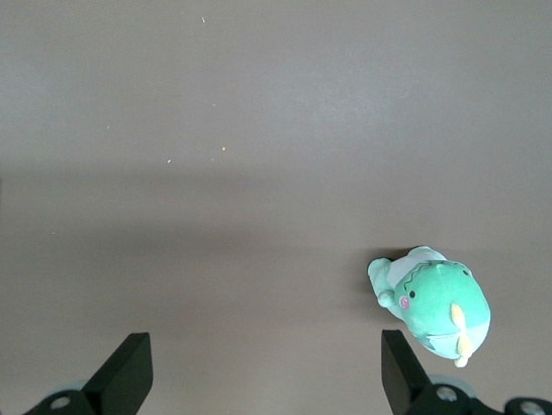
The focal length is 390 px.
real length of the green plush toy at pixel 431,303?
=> 15.6 centimetres
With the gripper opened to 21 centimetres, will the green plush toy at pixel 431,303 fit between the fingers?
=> yep
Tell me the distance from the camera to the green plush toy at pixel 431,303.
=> 43.4 centimetres
